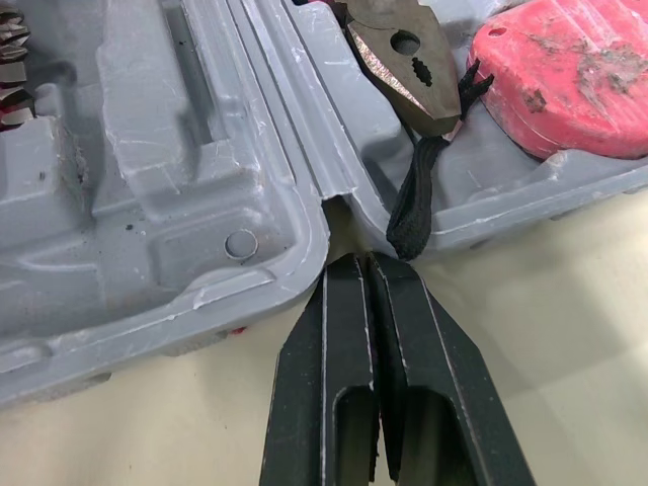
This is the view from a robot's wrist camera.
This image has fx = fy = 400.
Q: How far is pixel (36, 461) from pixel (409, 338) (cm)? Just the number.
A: 8.6
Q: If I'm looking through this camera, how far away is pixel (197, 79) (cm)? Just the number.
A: 11.6
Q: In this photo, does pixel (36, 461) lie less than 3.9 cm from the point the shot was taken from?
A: no
